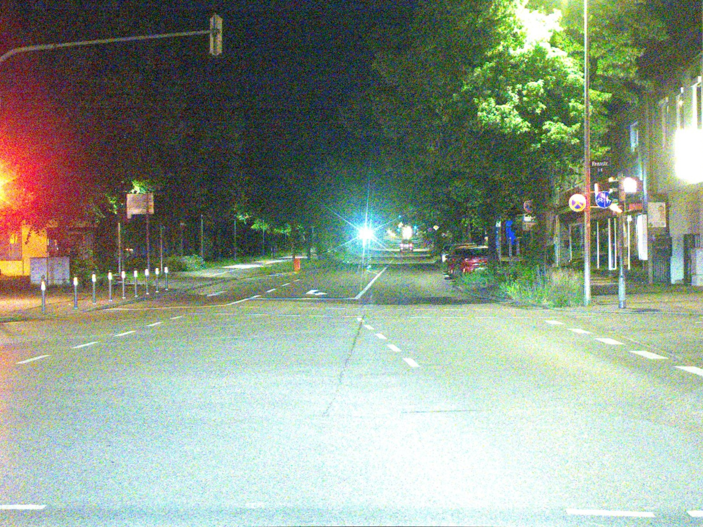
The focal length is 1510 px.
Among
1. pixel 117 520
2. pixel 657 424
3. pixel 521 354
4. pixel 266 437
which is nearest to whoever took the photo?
pixel 117 520

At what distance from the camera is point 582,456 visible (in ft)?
36.0

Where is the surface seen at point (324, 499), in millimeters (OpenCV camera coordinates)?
(-157, 1385, 8876)

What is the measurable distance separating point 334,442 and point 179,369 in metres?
6.93

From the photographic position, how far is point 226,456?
35.0ft

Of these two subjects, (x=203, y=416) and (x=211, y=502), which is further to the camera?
(x=203, y=416)

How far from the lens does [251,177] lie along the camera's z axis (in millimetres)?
70947

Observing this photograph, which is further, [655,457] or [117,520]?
[655,457]

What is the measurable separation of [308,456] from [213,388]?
5.27 meters

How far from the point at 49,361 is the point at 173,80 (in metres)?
46.9

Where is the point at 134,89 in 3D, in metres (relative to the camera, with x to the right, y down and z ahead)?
(-8.32, -6.63, 57.70)

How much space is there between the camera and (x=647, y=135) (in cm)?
5480

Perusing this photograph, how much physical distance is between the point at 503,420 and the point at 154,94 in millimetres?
46806

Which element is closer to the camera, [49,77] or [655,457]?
[655,457]

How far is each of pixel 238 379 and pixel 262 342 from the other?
6589 millimetres

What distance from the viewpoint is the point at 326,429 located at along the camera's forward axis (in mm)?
12136

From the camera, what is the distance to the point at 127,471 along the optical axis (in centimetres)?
995

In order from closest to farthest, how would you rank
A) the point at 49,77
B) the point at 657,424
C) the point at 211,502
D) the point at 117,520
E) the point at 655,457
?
1. the point at 117,520
2. the point at 211,502
3. the point at 655,457
4. the point at 657,424
5. the point at 49,77

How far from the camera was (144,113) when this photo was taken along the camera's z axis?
57.9 meters

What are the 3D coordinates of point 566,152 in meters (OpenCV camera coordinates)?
(5.97, -3.07, 41.81)

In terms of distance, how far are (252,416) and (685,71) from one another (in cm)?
3891

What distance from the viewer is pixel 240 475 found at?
9821 mm

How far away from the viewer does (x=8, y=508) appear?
8740 millimetres
